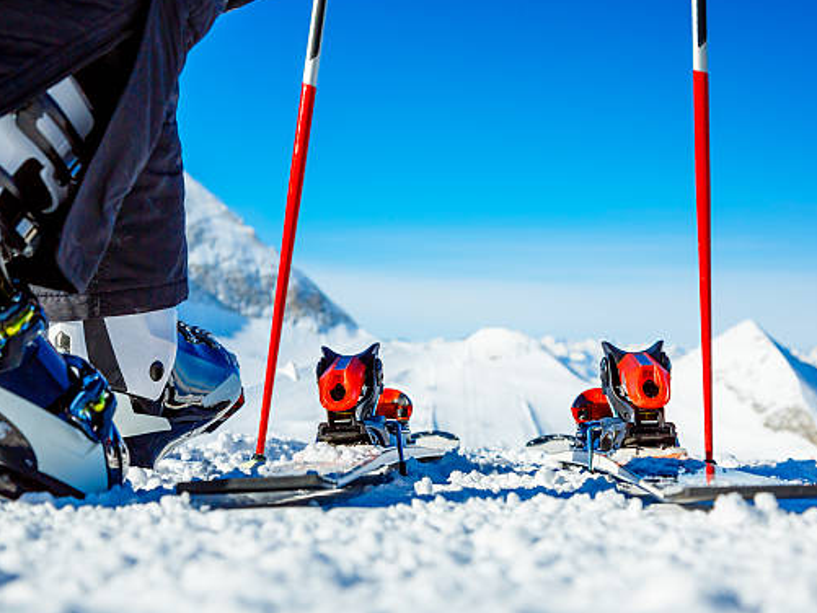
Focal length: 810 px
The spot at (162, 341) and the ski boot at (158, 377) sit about 5.4 centimeters from each other.
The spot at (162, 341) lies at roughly 112.8 centimeters from the camera.
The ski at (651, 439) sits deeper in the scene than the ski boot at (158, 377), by 24.4 centimeters.
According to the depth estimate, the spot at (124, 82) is 87.2 centimeters from the camera.
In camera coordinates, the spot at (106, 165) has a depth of 86.9 centimeters.
